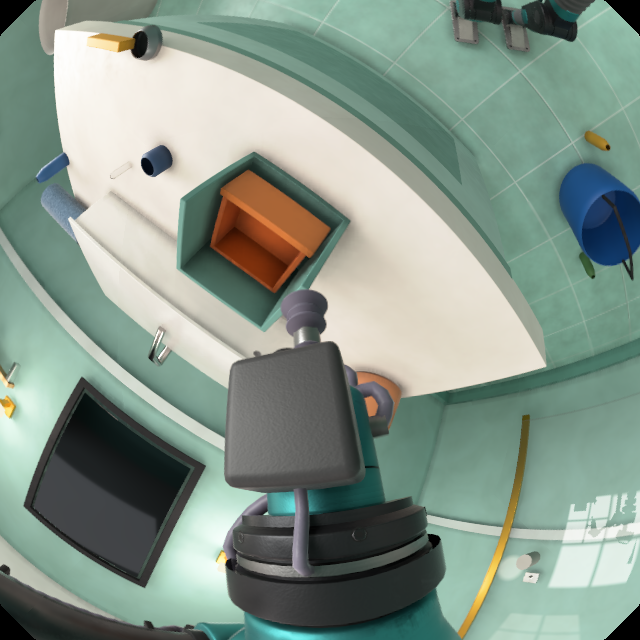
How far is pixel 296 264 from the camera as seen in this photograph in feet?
1.12

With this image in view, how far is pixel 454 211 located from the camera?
332mm

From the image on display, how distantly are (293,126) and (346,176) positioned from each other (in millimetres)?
98

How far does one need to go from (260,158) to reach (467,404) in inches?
102.25

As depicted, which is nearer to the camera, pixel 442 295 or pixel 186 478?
pixel 442 295

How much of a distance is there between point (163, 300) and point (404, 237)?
1.662ft

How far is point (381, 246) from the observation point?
368 millimetres

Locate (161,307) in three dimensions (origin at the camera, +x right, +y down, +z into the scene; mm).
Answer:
(-381, -30, 539)

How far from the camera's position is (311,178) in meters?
0.32

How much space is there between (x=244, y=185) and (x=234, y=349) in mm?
378

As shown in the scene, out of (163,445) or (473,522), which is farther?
(473,522)

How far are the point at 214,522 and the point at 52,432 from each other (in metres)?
1.11

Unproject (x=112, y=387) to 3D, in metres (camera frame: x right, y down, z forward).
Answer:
(-1.206, 0.392, 1.124)

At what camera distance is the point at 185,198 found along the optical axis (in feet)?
0.78

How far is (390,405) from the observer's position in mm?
89

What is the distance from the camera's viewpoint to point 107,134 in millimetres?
342

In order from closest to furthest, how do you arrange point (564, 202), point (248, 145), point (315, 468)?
1. point (315, 468)
2. point (248, 145)
3. point (564, 202)

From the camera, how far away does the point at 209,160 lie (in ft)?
1.14

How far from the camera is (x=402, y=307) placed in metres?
0.45

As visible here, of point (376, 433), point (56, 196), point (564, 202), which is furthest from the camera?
point (564, 202)

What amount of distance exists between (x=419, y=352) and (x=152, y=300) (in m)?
0.64

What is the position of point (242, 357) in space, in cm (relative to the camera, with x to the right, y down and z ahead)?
(-17.5, 8.5, 56.0)

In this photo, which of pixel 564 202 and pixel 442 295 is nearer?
pixel 442 295
